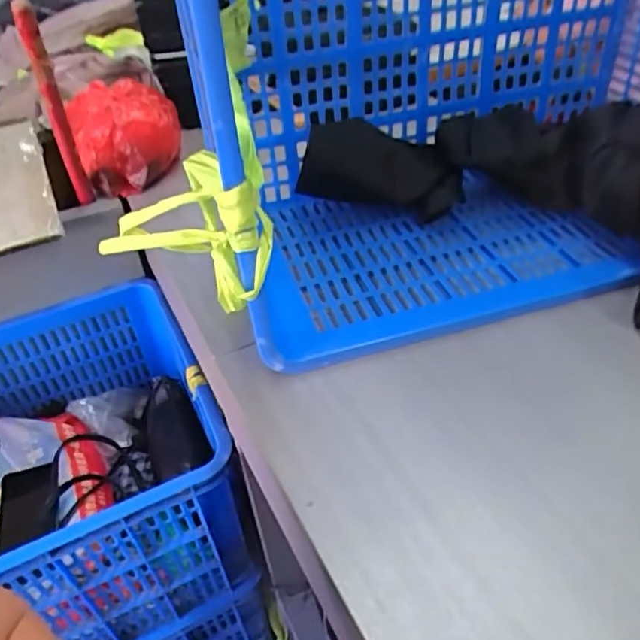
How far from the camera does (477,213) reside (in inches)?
29.17

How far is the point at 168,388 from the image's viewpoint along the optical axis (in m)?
0.931

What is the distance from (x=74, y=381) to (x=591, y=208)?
825mm

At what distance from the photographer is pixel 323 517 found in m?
0.458

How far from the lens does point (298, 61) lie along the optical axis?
0.683 meters

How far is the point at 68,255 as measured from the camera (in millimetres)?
896

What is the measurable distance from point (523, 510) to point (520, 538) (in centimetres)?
2.3

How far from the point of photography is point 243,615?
0.932 m

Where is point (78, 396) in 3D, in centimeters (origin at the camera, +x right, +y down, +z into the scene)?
(-41.3, 13.1, 98.4)

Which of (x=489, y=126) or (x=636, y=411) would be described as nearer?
(x=636, y=411)

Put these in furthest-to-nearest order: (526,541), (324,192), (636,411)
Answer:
(324,192), (636,411), (526,541)

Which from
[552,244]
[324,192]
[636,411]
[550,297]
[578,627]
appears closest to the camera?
[578,627]

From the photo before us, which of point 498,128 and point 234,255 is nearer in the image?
point 234,255

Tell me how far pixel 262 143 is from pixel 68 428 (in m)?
0.557

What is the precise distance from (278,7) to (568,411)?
52.1 cm

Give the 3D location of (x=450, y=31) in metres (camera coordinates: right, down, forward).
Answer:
(0.167, -0.370, 0.715)

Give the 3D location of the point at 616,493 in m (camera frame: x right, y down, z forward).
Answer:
(0.230, 0.135, 0.449)

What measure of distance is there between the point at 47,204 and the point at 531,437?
28.60 inches

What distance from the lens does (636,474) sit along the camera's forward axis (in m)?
0.456

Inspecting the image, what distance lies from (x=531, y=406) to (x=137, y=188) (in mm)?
638

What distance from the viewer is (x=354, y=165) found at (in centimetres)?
70.9

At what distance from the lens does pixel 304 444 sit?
0.501 m
